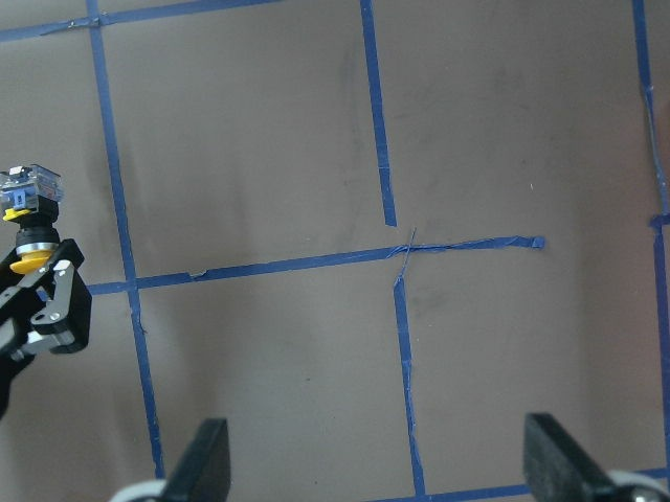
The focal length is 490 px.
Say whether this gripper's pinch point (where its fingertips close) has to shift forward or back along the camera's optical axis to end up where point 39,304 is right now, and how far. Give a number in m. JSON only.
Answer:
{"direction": "forward", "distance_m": 0.182}

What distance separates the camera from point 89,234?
44.5 cm

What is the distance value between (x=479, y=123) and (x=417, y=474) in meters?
0.328

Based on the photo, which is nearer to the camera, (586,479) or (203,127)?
(586,479)

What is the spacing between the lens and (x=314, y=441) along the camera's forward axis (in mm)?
456

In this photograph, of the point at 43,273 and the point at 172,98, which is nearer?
the point at 43,273

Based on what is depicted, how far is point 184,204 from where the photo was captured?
44.1cm

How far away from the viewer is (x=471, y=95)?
16.88 inches

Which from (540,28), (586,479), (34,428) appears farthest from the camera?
(34,428)

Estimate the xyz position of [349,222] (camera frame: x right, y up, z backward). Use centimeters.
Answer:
(1.1, 2.8, -43.9)

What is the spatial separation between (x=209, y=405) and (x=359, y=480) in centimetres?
15.8

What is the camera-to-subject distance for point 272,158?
17.17 inches

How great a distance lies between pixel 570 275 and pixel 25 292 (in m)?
0.438

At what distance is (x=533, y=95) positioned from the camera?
42.8cm

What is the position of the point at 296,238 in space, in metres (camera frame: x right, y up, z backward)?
(-0.036, 0.012, -0.441)

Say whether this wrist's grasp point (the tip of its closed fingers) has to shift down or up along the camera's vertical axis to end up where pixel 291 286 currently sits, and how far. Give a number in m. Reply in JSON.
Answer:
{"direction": "up", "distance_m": 0.027}

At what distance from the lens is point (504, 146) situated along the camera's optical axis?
16.99 inches

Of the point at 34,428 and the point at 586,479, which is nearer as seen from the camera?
the point at 586,479

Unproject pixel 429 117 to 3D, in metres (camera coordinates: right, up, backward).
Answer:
(0.083, 0.120, -0.431)

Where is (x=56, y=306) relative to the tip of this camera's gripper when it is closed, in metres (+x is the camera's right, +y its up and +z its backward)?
(-0.197, 0.022, -0.159)

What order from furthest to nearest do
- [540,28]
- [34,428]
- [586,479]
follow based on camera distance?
1. [34,428]
2. [540,28]
3. [586,479]

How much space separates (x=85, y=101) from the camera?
43.5 cm

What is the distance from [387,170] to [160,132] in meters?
0.207

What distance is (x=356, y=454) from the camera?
45.6 centimetres

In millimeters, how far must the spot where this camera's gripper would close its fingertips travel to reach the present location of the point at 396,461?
329

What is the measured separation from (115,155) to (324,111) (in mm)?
192

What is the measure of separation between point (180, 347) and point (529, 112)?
0.380 metres
